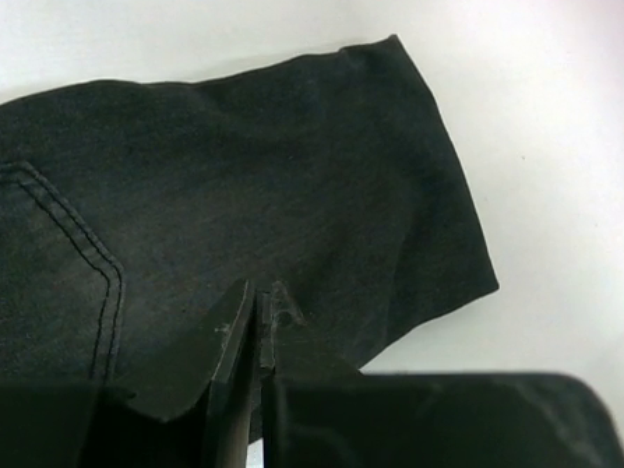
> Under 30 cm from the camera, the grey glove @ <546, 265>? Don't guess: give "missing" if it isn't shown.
missing
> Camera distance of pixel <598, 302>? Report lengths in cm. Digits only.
41.8
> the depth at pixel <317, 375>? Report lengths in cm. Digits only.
8.3
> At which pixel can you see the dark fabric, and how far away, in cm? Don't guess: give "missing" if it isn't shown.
<179, 197>, 24.3 cm
